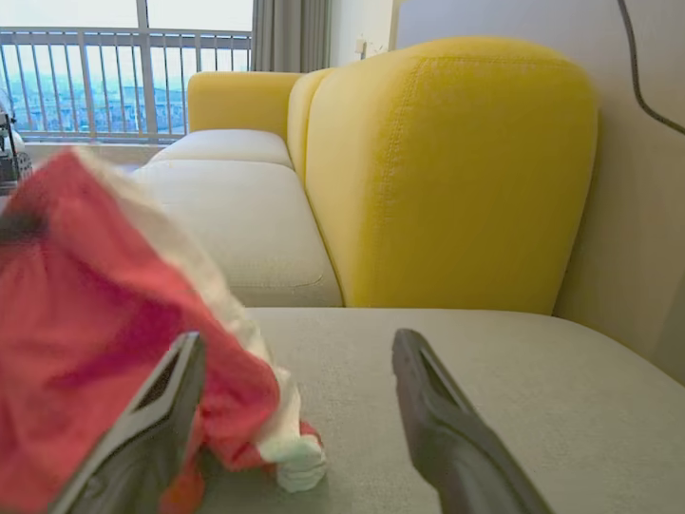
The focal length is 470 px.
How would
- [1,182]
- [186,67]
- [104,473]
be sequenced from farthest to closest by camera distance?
[186,67]
[1,182]
[104,473]

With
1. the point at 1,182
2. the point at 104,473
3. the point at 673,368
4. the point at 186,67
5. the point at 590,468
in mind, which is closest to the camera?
the point at 104,473

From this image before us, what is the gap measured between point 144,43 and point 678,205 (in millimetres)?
4045

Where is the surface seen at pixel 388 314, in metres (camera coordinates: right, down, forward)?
(0.052, 0.067, 0.548)

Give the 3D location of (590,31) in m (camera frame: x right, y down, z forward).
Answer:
(0.351, -0.320, 0.735)

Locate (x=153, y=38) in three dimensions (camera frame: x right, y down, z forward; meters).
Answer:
(-1.491, -1.721, 3.721)

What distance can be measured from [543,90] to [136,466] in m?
0.679

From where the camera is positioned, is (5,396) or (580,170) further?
(580,170)

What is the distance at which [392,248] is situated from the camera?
0.679 m

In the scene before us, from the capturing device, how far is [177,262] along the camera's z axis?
0.254 metres

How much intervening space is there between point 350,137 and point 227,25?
348.7 centimetres

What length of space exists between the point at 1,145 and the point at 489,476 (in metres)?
3.504

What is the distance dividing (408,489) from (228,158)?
5.421ft

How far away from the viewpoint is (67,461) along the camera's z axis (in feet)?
0.706

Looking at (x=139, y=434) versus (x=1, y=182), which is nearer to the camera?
(x=139, y=434)

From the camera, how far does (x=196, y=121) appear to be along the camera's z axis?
2906 mm

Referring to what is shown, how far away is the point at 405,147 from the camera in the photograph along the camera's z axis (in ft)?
2.098

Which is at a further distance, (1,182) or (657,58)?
(1,182)

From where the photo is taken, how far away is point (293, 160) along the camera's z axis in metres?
2.060

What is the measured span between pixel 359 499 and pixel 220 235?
629 mm

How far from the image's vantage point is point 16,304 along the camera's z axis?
231 millimetres

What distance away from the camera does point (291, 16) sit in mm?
3588

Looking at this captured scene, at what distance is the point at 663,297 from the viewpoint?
23.11 inches
